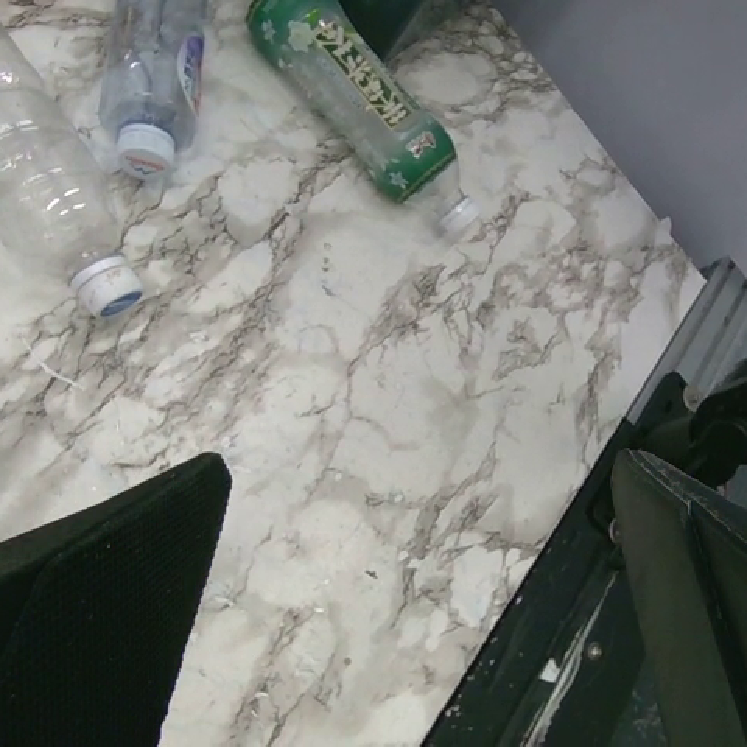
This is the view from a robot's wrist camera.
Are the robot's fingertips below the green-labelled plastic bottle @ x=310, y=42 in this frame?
Yes.

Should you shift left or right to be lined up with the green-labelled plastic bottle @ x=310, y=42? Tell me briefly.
left

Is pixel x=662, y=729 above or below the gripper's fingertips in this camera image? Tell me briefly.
Pixel x=662, y=729 appears below the gripper's fingertips in the camera image.

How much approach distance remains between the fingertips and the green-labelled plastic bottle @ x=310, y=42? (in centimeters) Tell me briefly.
Something like 40.6 cm.

